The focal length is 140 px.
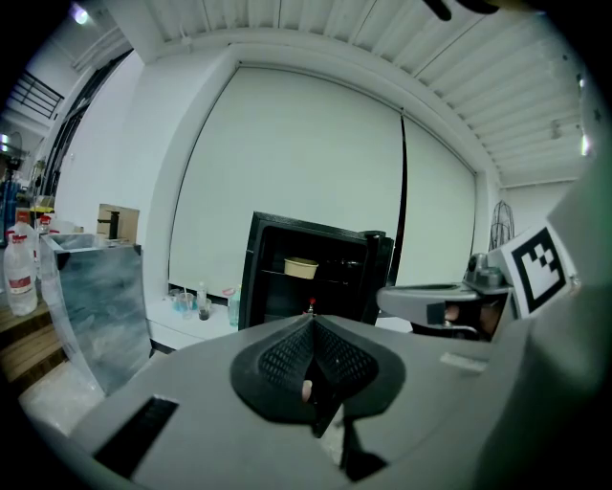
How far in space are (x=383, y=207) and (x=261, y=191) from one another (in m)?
0.963

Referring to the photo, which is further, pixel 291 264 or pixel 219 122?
pixel 219 122

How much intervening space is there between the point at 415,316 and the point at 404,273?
1286 mm

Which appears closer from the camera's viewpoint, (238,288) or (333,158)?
(238,288)

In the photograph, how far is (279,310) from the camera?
0.718 metres

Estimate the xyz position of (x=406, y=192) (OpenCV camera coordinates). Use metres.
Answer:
(0.899, -0.464, 1.109)

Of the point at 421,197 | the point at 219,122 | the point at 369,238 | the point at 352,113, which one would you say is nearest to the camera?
the point at 369,238

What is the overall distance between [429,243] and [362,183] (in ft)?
2.998

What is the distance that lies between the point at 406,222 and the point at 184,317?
6.160 ft

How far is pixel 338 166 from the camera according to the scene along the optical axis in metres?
1.010

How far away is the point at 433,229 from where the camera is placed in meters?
1.179

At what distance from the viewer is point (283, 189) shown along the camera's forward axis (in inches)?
37.37

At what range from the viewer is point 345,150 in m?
1.015

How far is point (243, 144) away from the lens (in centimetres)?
87.9

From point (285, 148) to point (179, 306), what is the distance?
1.360 m

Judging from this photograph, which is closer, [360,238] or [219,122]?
[360,238]

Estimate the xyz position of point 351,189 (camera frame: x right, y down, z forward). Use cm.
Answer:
(33.9, -41.4, 103.6)

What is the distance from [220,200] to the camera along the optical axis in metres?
0.878

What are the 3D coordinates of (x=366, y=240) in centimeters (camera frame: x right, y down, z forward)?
(19.1, -1.1, 44.3)

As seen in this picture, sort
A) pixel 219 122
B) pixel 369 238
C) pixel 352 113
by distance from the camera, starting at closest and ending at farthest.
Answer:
pixel 369 238, pixel 219 122, pixel 352 113

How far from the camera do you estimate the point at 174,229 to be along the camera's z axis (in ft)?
2.719

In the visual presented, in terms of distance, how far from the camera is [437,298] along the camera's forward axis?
0.306 ft

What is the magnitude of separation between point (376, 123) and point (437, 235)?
127.3cm
